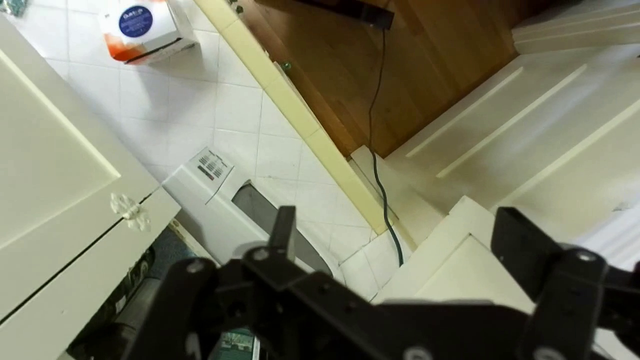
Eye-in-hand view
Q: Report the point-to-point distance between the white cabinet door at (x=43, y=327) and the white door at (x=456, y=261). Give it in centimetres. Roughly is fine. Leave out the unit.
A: 50
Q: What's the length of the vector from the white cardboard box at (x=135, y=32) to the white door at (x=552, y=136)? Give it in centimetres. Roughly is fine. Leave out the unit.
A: 114
